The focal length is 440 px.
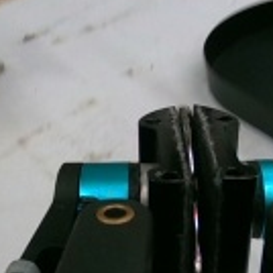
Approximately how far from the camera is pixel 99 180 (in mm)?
91

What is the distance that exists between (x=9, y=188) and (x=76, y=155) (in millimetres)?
55

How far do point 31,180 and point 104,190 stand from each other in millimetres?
249

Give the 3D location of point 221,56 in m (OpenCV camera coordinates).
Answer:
(0.075, -0.070, 0.396)

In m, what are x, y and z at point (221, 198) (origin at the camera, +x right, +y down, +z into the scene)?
(0.016, 0.012, 0.083)

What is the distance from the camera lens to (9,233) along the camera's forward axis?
291 millimetres

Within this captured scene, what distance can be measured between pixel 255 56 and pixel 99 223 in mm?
348

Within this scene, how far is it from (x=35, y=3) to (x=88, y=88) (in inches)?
10.10

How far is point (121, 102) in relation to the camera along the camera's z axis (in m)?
0.381

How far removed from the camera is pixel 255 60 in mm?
386

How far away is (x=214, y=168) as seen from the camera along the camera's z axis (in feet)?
0.287

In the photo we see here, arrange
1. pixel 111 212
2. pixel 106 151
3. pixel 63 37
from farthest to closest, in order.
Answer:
pixel 63 37 → pixel 106 151 → pixel 111 212

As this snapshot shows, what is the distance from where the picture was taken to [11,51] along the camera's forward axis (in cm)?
50.6

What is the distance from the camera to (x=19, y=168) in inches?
13.47

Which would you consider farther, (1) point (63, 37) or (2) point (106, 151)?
(1) point (63, 37)

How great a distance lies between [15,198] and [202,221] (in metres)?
0.247

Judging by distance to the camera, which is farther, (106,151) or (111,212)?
(106,151)

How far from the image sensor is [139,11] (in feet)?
1.696

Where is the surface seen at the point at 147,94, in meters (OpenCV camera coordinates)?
(0.010, -0.035, 0.381)

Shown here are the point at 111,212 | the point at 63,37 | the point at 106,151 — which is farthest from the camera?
the point at 63,37

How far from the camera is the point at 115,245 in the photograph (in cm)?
6.5
